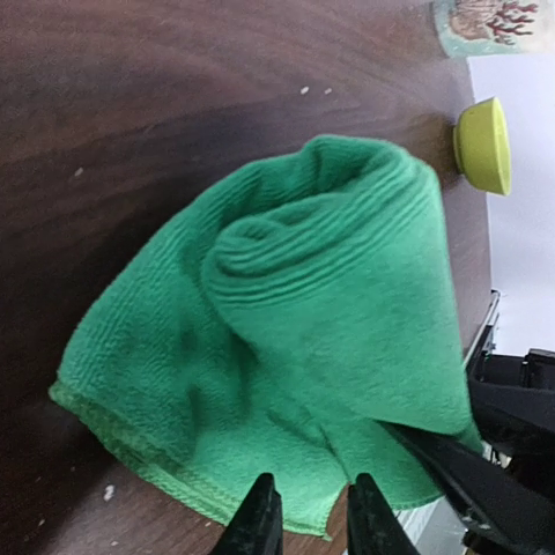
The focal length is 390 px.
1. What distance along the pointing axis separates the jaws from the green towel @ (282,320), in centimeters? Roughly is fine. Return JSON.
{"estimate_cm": 2}
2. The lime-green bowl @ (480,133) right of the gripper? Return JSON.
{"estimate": true}
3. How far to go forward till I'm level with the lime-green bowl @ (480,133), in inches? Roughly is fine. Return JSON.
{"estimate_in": 12}
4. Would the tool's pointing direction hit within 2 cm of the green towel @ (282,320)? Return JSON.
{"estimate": false}
